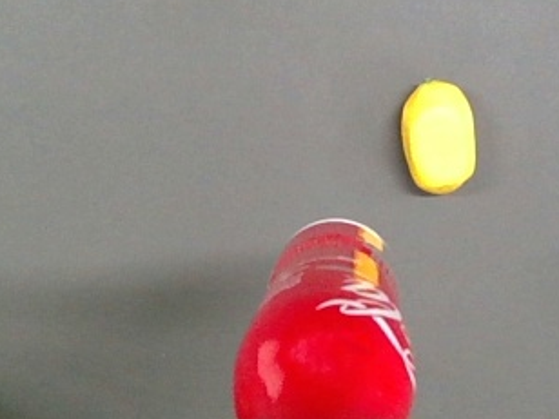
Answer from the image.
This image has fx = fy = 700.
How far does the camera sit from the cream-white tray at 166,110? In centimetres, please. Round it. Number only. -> Not in frame
Distance of the surface at 432,209 from the lens? In centimetres, please. Round it. Number only. -> 54
Guess how far the bottle at 322,349 is from the lens. In centimetres, please. Round it. Number only. -> 17
Give me the direct distance from the surface at 231,136 to the surface at 180,213. In centimetres, please. Round it. Number only. -> 7
